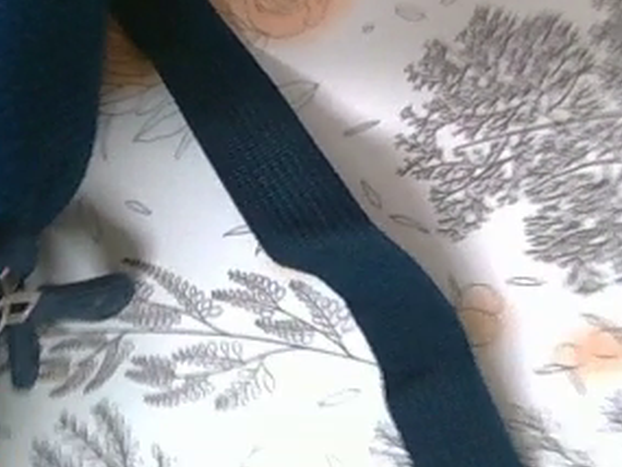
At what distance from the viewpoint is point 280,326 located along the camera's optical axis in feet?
0.71

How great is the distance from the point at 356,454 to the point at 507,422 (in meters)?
0.04

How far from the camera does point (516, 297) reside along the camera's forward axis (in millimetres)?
208

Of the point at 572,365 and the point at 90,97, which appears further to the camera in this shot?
the point at 572,365

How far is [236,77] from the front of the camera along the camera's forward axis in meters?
0.22

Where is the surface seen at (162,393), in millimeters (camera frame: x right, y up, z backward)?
(-38, -40, -222)

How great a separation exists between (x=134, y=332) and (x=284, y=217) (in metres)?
0.05

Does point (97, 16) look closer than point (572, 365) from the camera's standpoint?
Yes

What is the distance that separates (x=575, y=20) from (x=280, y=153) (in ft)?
0.26

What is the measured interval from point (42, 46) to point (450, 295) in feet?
0.36

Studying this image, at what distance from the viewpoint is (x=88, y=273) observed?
224 millimetres

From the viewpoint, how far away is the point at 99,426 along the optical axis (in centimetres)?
22.4

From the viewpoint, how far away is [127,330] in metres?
0.22

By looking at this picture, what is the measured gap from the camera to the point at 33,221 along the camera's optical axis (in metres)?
0.17

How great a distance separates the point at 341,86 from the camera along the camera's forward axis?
0.22m

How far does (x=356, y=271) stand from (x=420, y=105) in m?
0.04

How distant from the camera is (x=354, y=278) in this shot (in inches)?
8.18

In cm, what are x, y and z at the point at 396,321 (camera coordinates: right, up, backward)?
(2.0, -2.0, -20.6)

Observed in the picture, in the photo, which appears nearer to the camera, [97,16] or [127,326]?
[97,16]

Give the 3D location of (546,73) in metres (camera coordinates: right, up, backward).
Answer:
(0.058, 0.040, -0.208)
